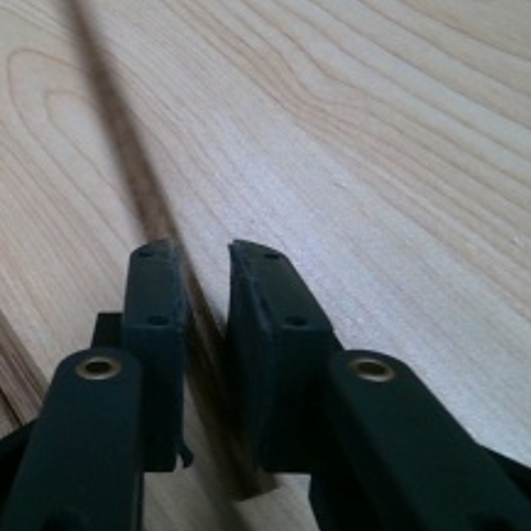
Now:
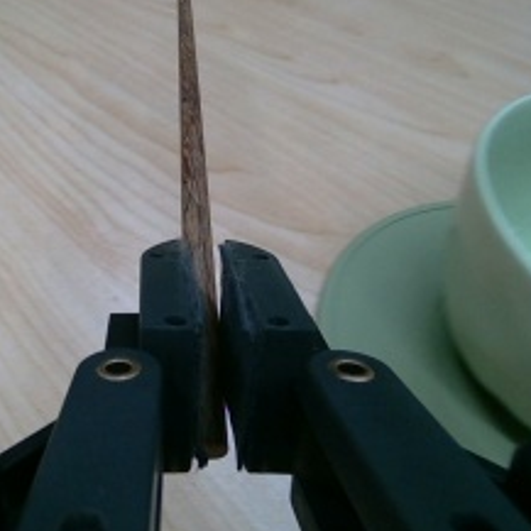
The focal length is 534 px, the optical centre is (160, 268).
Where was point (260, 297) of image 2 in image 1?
on the gripper
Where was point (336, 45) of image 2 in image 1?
out of view
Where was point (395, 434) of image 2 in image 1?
on the gripper
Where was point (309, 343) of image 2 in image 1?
on the gripper
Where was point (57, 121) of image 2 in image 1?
out of view
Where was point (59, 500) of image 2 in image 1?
on the gripper
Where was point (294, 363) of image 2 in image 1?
on the gripper
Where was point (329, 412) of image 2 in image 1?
on the gripper
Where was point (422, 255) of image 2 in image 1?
out of view
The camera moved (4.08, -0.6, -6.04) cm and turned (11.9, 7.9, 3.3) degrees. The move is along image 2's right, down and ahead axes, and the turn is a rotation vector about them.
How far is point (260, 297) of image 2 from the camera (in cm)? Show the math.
In image 1: it moves with the camera, so can't triangulate
Depth ~ 8.3 cm
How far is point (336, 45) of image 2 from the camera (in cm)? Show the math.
In image 1: out of view, so can't triangulate
Depth ~ 31.8 cm
